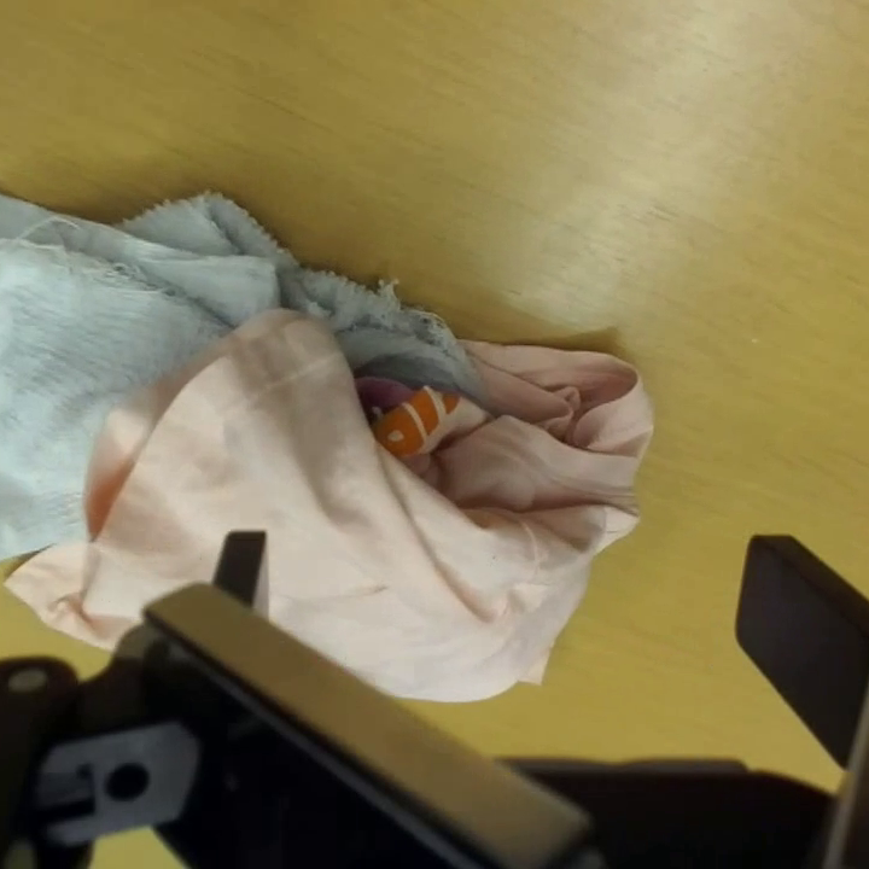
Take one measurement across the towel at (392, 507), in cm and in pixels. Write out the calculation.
True size: about 22.5 cm
Edges: (92, 458), (609, 543)
Size in pixels = sqrt((609 - 92)^2 + (543 - 458)^2) = 524 px
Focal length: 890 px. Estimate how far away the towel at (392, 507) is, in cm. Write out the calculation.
Distance = focal length * true size / size in pixels = 890 * 22.5 / 524 = 38.2 cm
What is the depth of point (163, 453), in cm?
34.4
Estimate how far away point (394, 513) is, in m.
0.354
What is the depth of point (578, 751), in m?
0.577
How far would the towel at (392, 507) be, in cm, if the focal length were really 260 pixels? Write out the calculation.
Distance = focal length * true size / size in pixels = 260 * 22.5 / 524 = 11.2 cm
